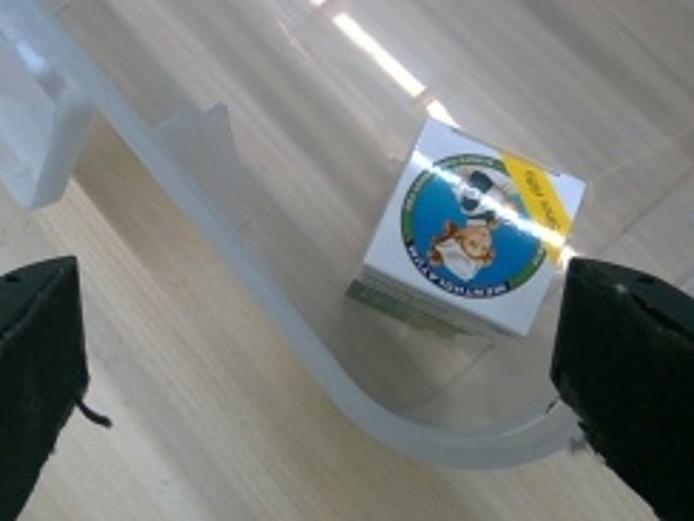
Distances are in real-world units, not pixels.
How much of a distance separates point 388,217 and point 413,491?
0.103 m

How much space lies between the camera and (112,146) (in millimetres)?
231

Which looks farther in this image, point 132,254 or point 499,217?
point 132,254

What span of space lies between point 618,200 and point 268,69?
0.461 ft

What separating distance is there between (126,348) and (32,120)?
3.68 inches

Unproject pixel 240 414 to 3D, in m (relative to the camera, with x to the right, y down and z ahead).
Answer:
(-0.038, 0.054, 0.214)

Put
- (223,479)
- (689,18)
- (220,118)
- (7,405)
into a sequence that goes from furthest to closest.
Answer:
(689,18)
(220,118)
(223,479)
(7,405)

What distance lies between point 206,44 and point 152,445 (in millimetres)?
156

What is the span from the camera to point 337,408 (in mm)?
217

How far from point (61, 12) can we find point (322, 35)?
10.9 centimetres

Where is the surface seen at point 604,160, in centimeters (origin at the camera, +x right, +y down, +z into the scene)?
(9.5, -3.7, 24.4)

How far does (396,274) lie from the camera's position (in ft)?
0.527

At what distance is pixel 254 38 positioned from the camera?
245 millimetres

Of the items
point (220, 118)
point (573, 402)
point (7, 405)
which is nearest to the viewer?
point (7, 405)

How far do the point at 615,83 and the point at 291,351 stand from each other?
161 millimetres

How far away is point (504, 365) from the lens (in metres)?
0.225

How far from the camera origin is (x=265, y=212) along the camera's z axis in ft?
0.754

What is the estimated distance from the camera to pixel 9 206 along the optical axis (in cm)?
22.3

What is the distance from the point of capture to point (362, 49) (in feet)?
0.810

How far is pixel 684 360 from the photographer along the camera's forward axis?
0.255ft

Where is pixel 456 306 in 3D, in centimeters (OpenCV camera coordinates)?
(2.7, 1.1, 16.1)

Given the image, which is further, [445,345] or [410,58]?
[410,58]

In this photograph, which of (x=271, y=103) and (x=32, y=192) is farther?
(x=271, y=103)
